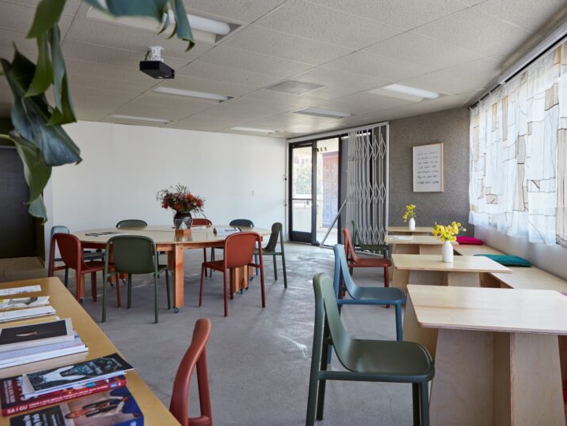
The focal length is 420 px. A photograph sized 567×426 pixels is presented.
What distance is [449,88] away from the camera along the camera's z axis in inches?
203

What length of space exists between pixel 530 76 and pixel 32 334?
13.8ft

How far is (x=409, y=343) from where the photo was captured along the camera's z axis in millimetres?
2049

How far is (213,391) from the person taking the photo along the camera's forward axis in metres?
2.53

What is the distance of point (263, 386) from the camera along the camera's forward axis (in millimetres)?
2598

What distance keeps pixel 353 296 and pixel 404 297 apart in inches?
14.1

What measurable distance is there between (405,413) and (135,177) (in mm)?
6894

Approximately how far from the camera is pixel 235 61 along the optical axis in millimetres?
4141

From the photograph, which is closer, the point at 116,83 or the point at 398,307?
the point at 398,307

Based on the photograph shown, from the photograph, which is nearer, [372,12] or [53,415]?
[53,415]

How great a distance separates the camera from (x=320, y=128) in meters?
8.37

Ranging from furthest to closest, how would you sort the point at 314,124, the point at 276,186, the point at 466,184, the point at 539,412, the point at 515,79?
the point at 276,186 → the point at 314,124 → the point at 466,184 → the point at 515,79 → the point at 539,412

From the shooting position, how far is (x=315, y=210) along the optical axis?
934 cm

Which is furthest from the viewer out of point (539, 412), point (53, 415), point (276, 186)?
point (276, 186)

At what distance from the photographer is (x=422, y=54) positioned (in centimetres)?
394

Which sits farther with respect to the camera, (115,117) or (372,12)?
(115,117)

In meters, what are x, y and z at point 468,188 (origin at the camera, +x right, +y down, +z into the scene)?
(2.78, -0.37, 6.33)

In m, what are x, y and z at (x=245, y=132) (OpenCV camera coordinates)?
(-0.81, -1.71, 8.90)

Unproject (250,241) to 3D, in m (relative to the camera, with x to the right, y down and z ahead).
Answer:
(-0.33, 0.28, 4.22)

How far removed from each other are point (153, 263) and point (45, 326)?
2517 mm

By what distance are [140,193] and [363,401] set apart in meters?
6.64

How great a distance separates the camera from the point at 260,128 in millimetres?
8500

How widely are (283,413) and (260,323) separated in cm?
154
